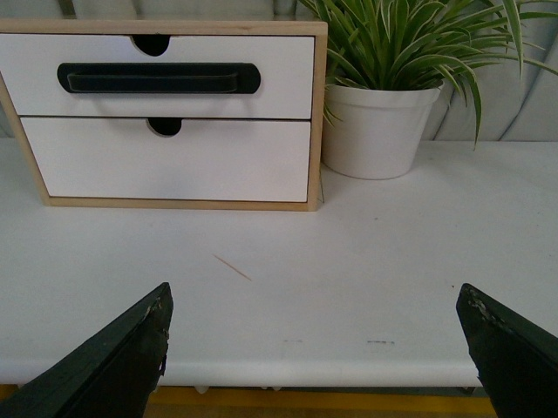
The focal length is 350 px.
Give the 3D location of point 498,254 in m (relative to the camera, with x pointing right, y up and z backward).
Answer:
(0.232, -0.044, -0.365)

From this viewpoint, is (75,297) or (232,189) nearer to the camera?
(75,297)

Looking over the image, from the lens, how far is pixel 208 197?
1.395 feet

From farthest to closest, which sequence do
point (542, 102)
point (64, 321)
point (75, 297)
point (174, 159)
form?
point (542, 102) → point (174, 159) → point (75, 297) → point (64, 321)

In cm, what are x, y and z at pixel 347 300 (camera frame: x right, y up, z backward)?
(6.0, -7.7, -30.6)

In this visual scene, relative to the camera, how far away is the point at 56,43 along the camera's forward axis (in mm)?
334

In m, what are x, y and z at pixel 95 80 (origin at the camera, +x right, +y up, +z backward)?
(-0.172, 0.124, -0.322)

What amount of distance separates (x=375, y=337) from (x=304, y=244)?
0.133m

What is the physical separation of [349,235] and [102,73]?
30.1 cm

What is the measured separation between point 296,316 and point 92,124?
299 millimetres

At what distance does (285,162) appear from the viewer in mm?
396

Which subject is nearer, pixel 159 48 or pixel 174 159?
pixel 159 48

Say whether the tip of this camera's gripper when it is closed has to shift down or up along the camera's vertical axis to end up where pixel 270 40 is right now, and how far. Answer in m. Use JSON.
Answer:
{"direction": "up", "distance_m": 0.186}

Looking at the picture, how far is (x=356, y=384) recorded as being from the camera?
0.821 feet

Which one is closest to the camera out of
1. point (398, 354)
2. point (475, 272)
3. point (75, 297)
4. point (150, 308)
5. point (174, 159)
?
point (150, 308)

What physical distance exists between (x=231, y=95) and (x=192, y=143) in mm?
72

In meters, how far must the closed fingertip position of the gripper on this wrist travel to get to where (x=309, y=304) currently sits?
0.212

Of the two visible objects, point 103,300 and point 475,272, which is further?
point 475,272

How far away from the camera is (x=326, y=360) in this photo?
0.254m

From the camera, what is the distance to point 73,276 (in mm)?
336

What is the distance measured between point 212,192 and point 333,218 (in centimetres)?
15.0

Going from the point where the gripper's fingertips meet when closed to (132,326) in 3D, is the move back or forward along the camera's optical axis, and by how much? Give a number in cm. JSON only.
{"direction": "back", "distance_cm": 2.2}

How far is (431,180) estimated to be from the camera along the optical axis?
1.683ft

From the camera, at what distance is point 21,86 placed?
0.357 m

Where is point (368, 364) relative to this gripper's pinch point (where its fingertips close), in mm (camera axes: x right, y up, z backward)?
(57, -88, -151)

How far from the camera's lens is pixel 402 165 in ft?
1.675

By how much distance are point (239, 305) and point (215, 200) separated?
16.4 centimetres
